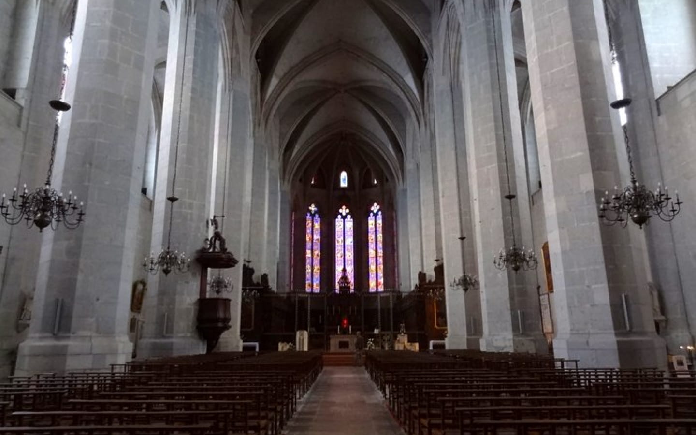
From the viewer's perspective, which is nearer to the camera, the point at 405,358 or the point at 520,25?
the point at 405,358

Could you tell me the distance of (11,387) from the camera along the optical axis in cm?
634

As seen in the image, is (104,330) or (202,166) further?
(202,166)

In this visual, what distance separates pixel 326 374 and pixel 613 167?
12.7m

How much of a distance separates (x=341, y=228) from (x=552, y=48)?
34.4 meters

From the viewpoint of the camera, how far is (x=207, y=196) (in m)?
15.2

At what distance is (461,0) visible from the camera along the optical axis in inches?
661

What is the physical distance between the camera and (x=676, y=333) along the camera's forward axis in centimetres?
1267

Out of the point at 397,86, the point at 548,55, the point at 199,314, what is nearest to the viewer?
the point at 548,55

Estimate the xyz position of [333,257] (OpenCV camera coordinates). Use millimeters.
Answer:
(-1285, 3477, 42719)

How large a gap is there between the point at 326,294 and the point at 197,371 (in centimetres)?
2558

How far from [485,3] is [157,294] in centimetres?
1352

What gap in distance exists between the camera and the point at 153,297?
13.4 meters

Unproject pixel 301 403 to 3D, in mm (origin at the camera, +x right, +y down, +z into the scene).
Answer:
(-942, 3755, 9898)

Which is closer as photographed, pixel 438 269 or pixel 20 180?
pixel 20 180

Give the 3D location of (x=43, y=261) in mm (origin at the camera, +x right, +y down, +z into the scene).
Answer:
(-5366, 771, 8641)

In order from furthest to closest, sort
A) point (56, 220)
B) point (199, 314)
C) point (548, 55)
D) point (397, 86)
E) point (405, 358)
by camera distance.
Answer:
point (397, 86) → point (199, 314) → point (405, 358) → point (548, 55) → point (56, 220)

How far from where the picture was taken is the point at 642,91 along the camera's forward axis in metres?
14.2

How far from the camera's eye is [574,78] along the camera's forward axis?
918 cm

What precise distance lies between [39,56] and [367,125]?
2553cm

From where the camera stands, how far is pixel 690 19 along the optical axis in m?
14.6

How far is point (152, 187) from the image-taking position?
883 inches

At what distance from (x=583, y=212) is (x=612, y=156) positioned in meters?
1.16
